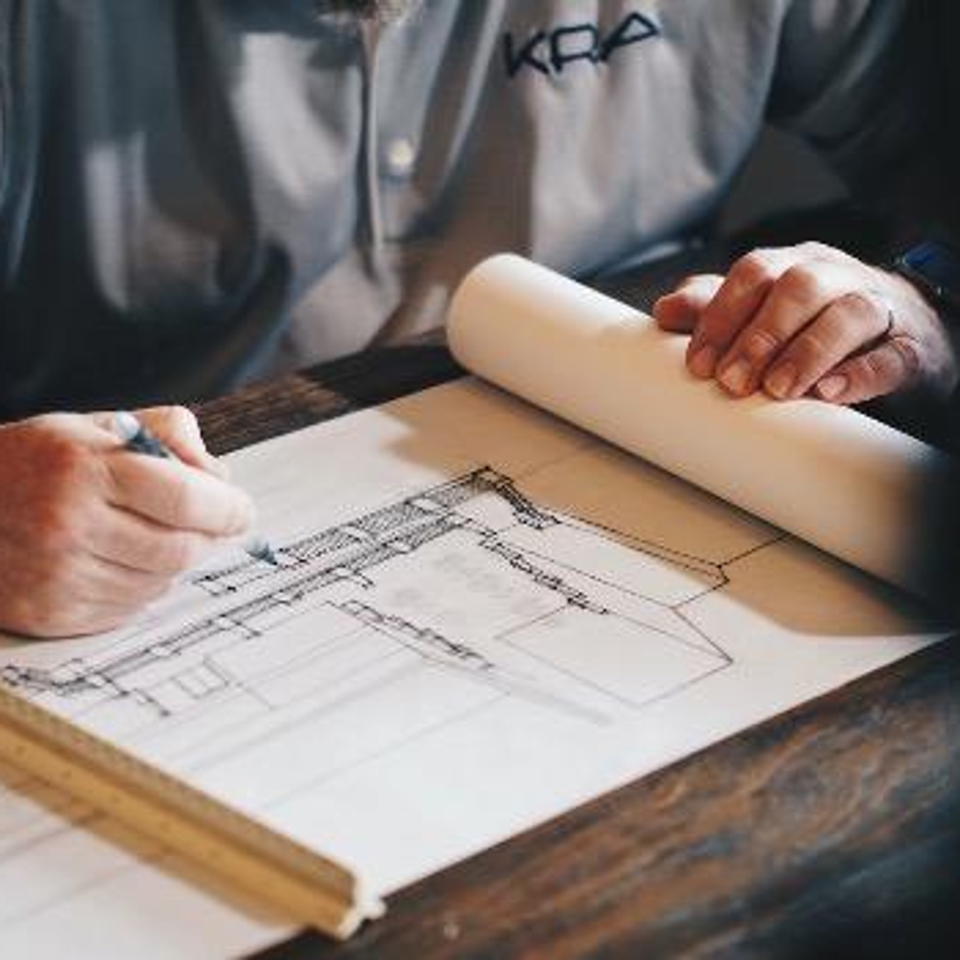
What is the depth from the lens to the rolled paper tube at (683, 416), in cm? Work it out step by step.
Edges: (452, 296), (926, 532)
True span parallel to the image plane ≈ 30.7 cm
Span in pixels = √((926 - 452)² + (532 - 296)²) = 530 px
Focal length ≈ 1870 px
Depth = focal length × true span / span in pixels = 1870 × 30.7 / 530 = 108.3 cm
